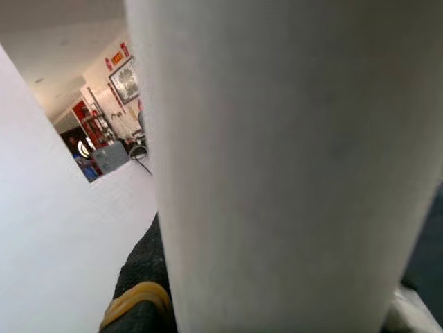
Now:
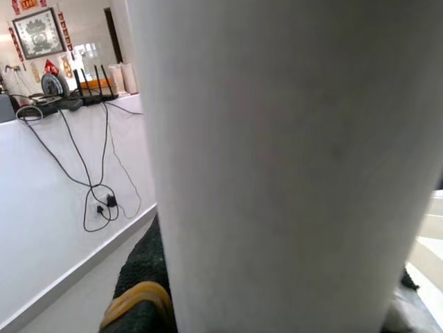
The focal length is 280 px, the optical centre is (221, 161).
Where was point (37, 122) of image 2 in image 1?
[145, 158]
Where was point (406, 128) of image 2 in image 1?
out of view
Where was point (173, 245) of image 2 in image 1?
on the gripper
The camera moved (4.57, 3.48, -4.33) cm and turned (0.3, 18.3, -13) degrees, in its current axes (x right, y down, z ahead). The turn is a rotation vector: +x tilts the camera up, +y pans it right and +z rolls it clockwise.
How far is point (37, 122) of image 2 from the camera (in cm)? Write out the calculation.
Same point in image 1: (145, 158)
Lens distortion: small
Without the rotation = (145, 158) rotated by (-0.3, -18.3, 13) degrees = (40, 128)
Parallax in y = 128 − 122 = 6 px, too small to triangulate
Depth by eye ≈ 128.2 cm
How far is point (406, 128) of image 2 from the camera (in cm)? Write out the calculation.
Same point in image 1: out of view, so can't triangulate
Depth by eye ≈ 4.7 cm
